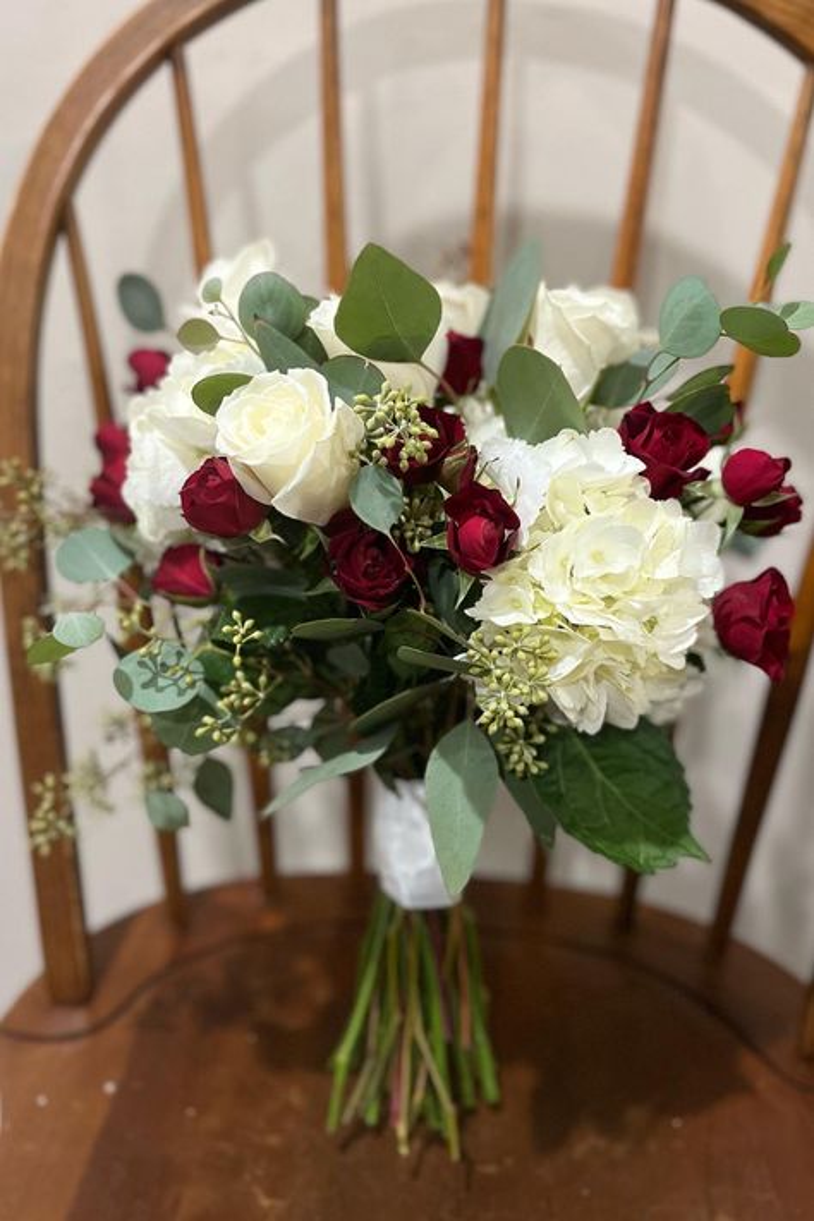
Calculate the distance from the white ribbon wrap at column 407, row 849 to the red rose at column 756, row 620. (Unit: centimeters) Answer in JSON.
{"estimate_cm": 28.0}

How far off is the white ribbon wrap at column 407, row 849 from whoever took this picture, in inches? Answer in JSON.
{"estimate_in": 40.3}

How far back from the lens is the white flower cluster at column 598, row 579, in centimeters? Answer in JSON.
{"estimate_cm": 82.2}

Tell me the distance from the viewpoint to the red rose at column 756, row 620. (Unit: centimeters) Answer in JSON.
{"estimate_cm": 88.1}

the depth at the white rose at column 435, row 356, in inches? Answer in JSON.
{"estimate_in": 36.3}

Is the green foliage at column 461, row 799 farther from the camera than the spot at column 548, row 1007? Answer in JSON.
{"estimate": false}

